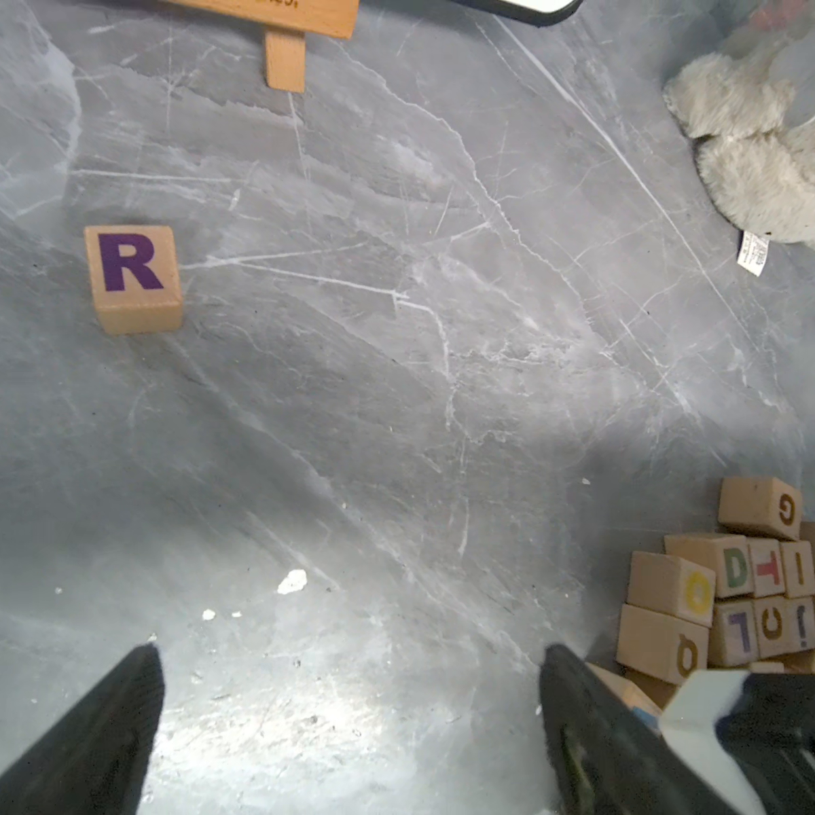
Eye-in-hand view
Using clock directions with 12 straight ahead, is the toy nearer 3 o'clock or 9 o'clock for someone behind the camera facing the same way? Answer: 9 o'clock
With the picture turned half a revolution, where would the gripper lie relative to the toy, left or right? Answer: left
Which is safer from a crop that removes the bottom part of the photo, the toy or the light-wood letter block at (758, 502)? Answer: the toy
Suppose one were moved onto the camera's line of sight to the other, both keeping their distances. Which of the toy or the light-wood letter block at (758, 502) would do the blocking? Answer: the toy
